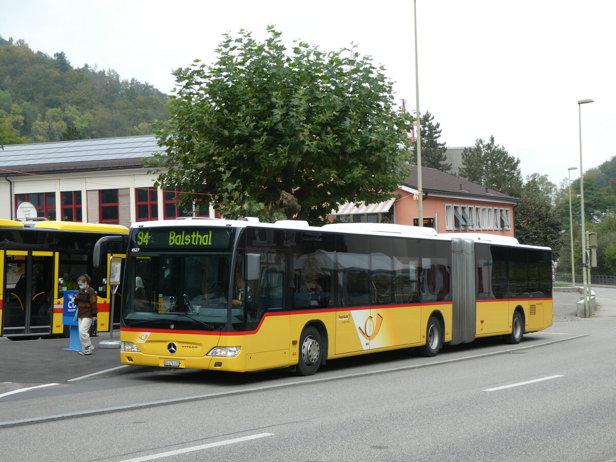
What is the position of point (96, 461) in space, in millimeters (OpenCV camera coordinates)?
(-1926, 2099, 7043)

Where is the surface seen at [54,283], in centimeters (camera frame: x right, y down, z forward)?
(-707, 145, 2161)

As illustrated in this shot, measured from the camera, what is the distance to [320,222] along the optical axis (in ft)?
77.9

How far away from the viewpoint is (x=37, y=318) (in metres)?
21.1

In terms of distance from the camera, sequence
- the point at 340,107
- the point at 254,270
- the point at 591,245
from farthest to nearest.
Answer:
the point at 591,245
the point at 340,107
the point at 254,270

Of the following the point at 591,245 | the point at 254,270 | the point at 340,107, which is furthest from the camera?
the point at 591,245

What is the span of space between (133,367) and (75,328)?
282 cm

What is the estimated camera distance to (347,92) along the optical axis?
21.5 m

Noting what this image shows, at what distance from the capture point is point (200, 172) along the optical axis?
72.6 feet

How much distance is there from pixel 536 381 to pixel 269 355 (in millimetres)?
4708

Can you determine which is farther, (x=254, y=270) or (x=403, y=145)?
(x=403, y=145)

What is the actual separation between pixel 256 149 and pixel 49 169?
30.4 meters

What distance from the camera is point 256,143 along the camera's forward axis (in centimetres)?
2020

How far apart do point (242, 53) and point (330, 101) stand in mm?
2745

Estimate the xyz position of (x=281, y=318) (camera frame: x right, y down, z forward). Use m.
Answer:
(-0.47, 1.54, 13.71)

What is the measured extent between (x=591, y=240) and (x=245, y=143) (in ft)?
83.3

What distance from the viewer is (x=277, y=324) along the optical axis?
44.6ft

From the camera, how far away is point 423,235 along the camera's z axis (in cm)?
1905

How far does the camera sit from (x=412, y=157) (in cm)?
2431

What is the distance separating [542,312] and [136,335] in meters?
15.9

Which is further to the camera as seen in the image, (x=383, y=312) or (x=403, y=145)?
(x=403, y=145)

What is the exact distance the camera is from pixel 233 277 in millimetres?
12742

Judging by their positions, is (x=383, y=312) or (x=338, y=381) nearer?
(x=338, y=381)
